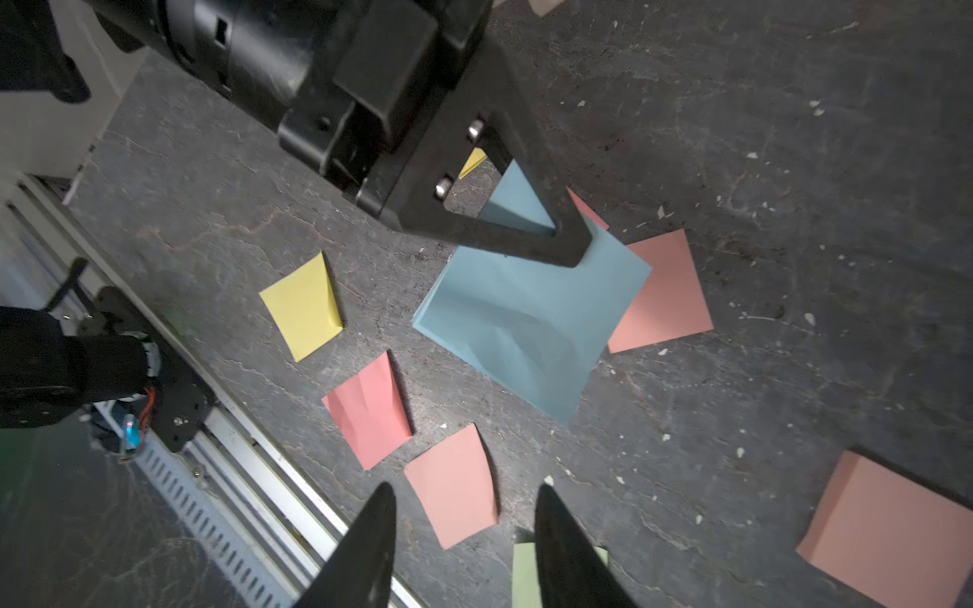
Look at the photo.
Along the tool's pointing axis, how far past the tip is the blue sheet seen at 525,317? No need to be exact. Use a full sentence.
The approach depth from the fingertips to the blue sheet seen at 525,317 is about 6 cm.
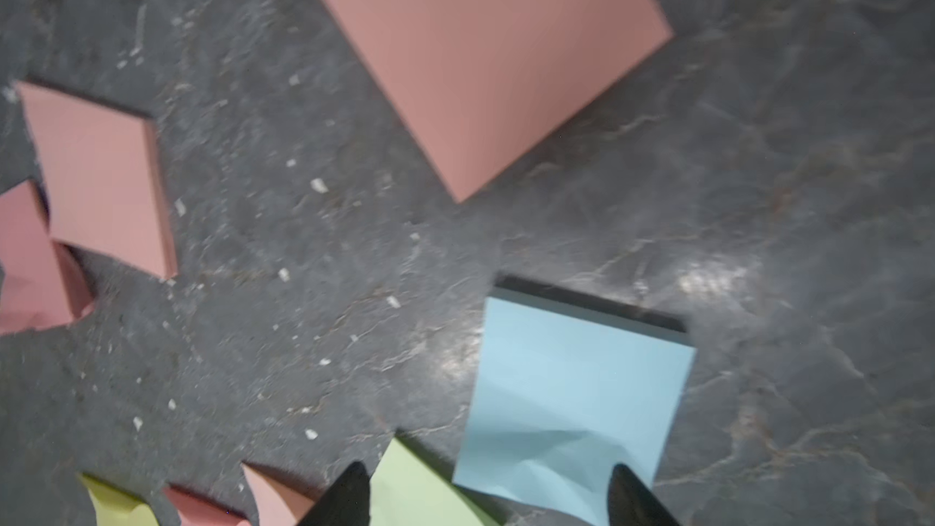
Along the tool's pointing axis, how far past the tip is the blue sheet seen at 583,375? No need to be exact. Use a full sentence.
The approach depth from the fingertips to the blue sheet seen at 583,375 is about 5 cm.
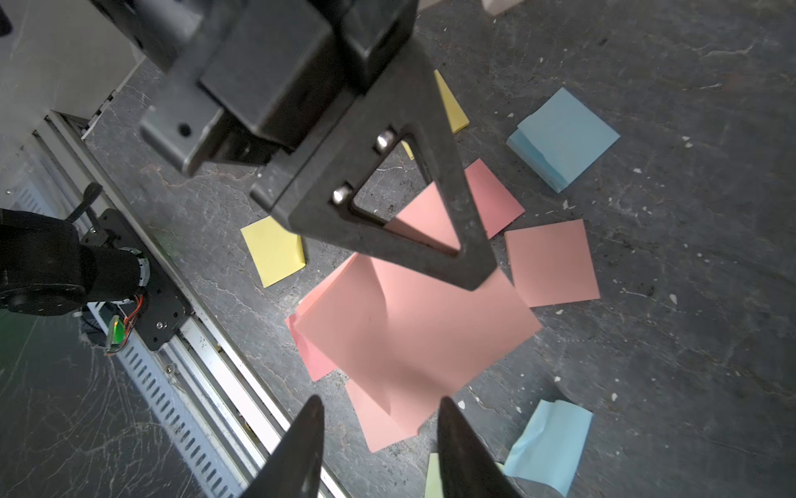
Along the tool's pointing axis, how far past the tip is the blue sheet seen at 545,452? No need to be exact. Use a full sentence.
The approach depth from the fingertips to the blue sheet seen at 545,452 is about 10 cm.
